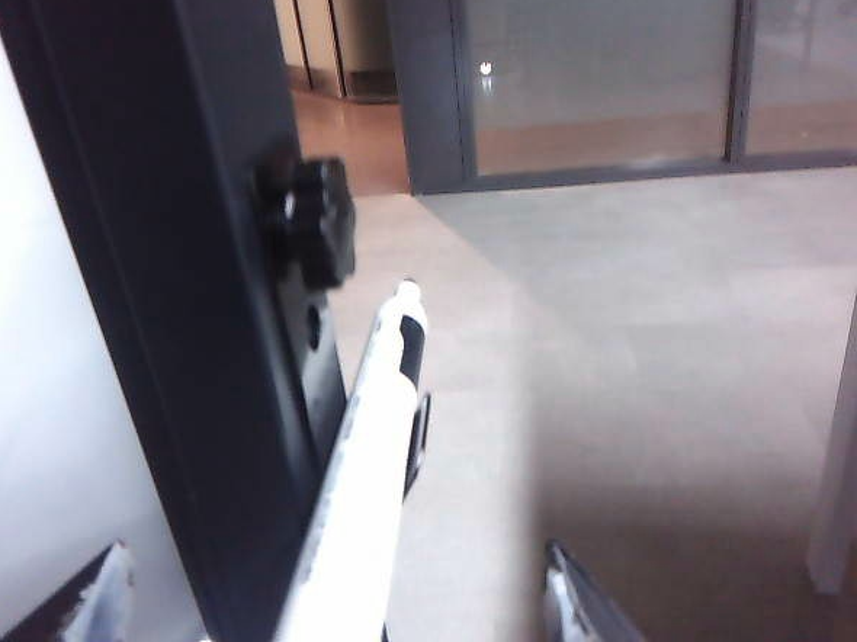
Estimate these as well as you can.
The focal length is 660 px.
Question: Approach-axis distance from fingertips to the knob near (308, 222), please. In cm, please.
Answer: 3.4

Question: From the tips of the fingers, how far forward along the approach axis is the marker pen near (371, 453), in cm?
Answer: 2.9

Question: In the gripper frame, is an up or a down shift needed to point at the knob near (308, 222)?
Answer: up

